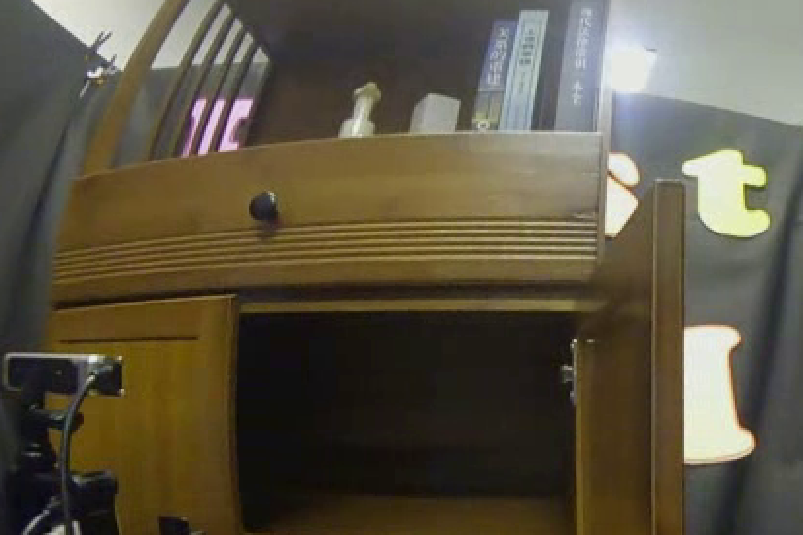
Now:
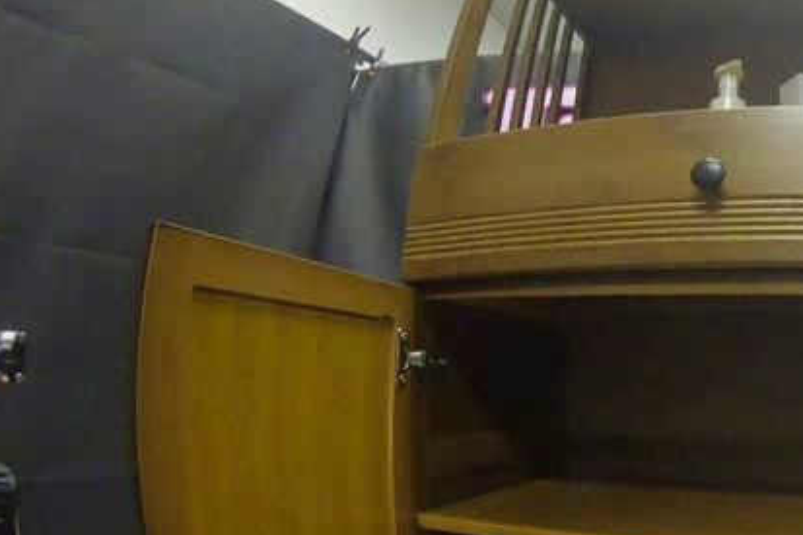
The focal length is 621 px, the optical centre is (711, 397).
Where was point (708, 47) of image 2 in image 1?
[372, 64]
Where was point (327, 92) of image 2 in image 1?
[56, 102]
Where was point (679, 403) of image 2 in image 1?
[310, 414]
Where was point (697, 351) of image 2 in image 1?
[324, 363]
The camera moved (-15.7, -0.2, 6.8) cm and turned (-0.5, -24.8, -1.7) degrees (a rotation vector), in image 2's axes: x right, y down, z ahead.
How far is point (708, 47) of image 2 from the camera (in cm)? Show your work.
Match in image 1: (372, 64)
Lens distortion: too large to triangulate
Depth ≈ 82.9 cm
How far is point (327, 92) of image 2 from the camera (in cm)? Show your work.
Match in image 1: (56, 102)
Lens distortion: too large to triangulate
Depth ≈ 105.9 cm
